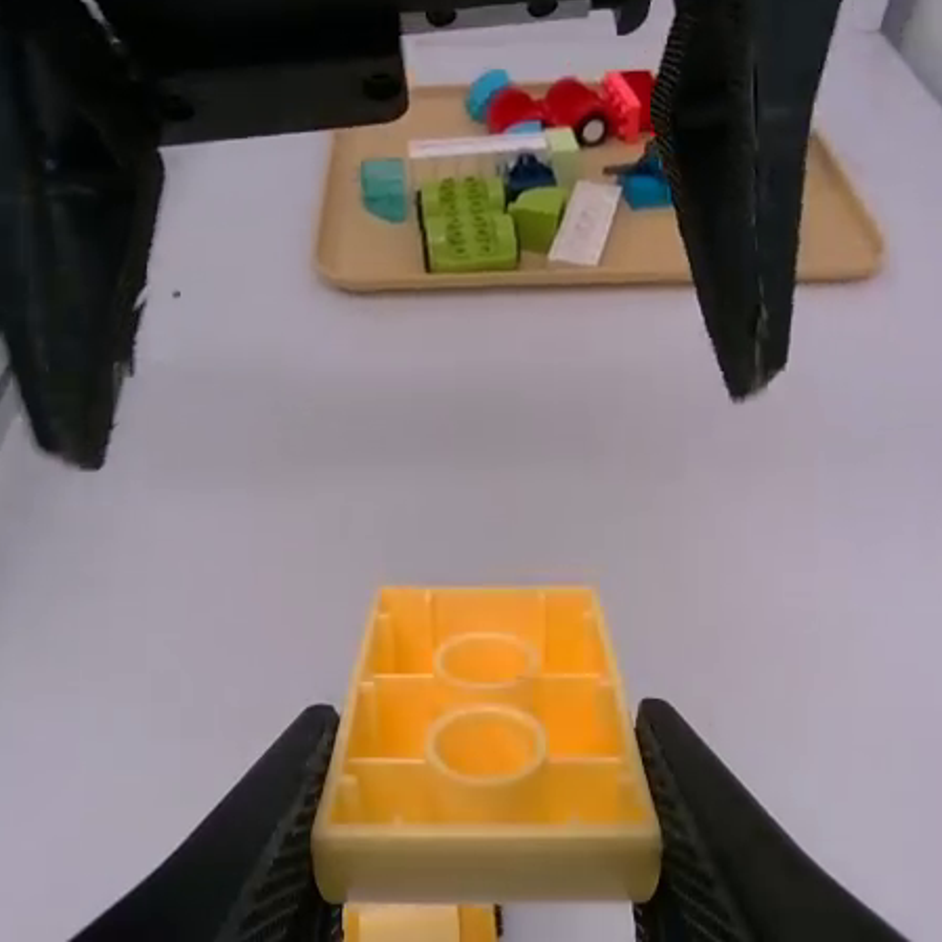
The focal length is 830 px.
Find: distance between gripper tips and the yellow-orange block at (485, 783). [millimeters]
13 mm.

